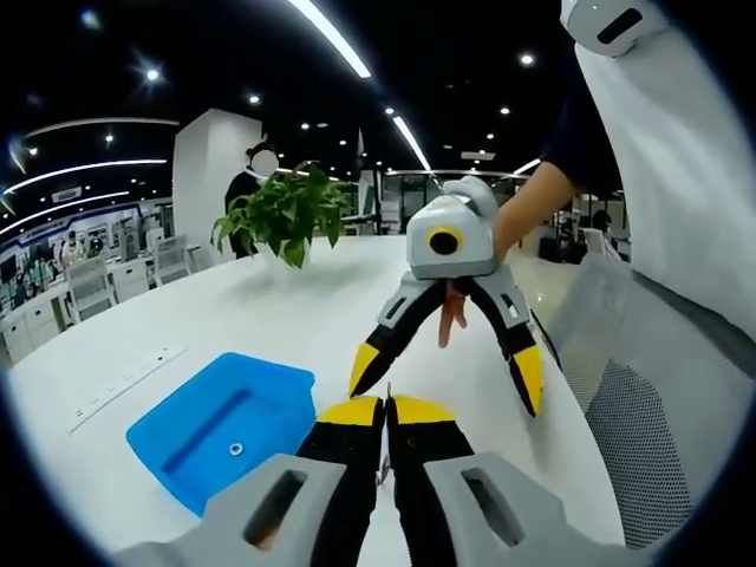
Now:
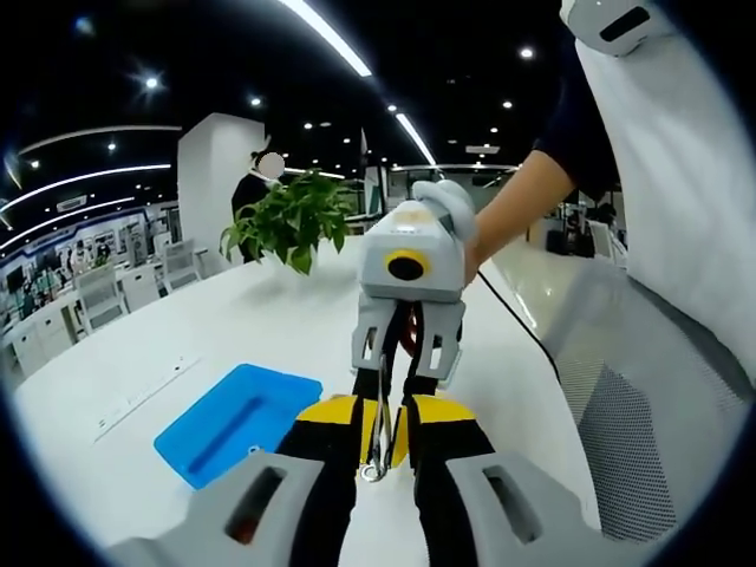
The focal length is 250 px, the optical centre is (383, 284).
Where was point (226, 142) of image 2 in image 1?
[222, 138]
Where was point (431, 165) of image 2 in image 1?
[426, 170]
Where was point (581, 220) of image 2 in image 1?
[575, 228]
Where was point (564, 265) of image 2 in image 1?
[556, 271]
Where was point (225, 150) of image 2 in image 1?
[221, 147]
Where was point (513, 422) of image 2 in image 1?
[522, 417]
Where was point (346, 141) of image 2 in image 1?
[342, 143]
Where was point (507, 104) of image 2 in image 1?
[504, 110]
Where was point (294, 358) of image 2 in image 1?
[284, 350]
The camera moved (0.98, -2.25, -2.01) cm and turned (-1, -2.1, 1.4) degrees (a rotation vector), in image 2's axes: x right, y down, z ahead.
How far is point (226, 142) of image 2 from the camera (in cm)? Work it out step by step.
Match in image 1: (222, 138)
Lens distortion: too large to triangulate
Depth by eye ≈ 243.6 cm
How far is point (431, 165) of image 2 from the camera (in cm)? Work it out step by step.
Match in image 1: (426, 170)
Lens distortion: too large to triangulate
Depth by eye ≈ 535.5 cm
